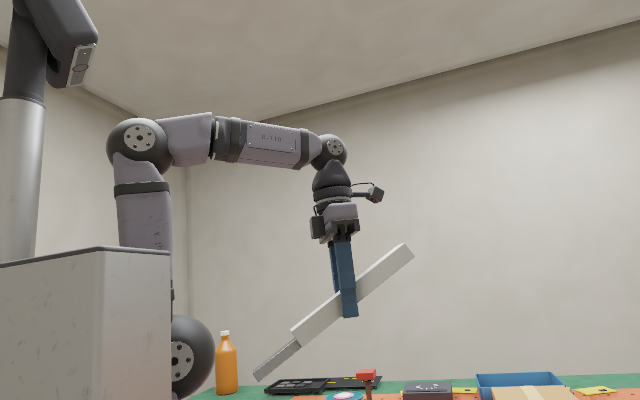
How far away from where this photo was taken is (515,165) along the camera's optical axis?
7.966ft

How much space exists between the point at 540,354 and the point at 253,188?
2296mm

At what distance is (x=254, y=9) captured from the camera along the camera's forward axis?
1.93 m

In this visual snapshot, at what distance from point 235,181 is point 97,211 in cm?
106.2

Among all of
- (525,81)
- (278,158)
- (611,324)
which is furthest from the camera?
(525,81)

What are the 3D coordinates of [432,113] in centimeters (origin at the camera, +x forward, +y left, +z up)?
(267.6, -82.4, 63.4)

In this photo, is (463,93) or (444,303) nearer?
(444,303)

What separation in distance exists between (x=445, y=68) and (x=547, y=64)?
0.66 metres

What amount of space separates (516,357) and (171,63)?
278.8cm

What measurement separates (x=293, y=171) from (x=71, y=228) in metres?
1.54

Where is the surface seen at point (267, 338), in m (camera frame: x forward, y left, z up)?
(2.749, 0.395, -1.042)

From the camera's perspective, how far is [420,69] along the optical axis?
2647mm

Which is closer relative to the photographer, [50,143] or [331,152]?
[331,152]

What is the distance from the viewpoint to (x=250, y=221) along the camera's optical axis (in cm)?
298.9

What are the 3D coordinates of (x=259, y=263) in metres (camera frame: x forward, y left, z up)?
(2.890, 0.479, -0.502)

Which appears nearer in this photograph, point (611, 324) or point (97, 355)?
point (97, 355)

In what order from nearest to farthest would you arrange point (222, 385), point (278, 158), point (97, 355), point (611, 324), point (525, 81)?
point (97, 355)
point (278, 158)
point (222, 385)
point (611, 324)
point (525, 81)

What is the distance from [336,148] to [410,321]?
210.8cm

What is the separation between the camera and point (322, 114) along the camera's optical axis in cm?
296.7

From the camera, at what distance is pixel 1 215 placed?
0.45 m

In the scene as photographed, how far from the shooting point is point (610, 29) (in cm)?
240.3

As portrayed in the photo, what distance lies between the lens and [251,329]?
280.4 centimetres

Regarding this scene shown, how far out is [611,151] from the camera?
2.27 m
